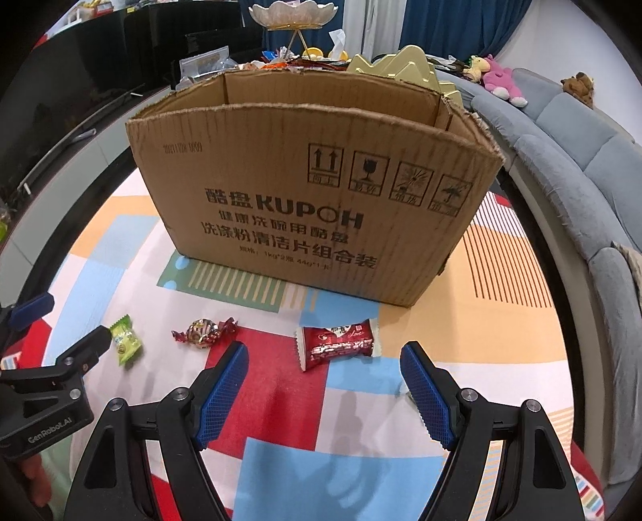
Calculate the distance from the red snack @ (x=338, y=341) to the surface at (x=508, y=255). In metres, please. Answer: My estimate is 0.259m.
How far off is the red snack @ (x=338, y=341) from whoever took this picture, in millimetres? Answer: Its depth is about 173mm.
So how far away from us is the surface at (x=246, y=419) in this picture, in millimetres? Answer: 153mm or so.
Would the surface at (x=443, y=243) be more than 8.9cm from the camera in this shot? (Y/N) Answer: Y.
